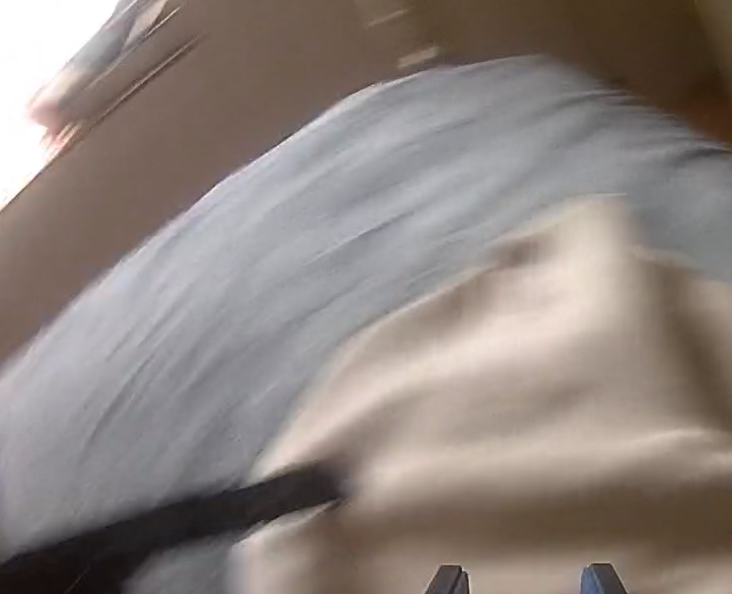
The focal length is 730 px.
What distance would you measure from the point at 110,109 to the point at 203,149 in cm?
22.4

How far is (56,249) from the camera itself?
5.036 feet

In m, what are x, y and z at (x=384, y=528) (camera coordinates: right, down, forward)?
(0.005, 0.081, 0.250)

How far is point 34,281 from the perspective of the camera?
1551 millimetres

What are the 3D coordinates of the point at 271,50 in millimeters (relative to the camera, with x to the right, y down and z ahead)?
(-207, -499, 1430)

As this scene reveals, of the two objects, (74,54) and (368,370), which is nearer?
(368,370)

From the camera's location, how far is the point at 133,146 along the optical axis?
1.481 metres

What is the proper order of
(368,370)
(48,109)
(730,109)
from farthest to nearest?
(48,109), (730,109), (368,370)

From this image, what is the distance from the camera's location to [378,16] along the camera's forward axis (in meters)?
0.858

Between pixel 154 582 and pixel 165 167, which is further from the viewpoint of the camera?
pixel 165 167

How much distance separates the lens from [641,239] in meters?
0.362

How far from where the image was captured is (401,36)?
0.869 metres

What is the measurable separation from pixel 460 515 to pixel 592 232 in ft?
0.473

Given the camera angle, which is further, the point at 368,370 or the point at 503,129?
the point at 503,129

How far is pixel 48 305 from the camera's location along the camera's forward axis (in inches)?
61.92

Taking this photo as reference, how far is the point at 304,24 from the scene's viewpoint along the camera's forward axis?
1.411 m

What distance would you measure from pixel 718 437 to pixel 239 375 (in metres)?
0.332

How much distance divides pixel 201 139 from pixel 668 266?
1339 mm

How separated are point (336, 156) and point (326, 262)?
20.0 cm

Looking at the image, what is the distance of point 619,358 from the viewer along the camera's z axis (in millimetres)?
251

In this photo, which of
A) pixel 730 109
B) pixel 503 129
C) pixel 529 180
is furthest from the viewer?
pixel 730 109

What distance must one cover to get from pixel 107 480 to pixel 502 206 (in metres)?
0.327

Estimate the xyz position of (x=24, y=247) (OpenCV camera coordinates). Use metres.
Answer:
(-0.774, -0.134, 1.522)
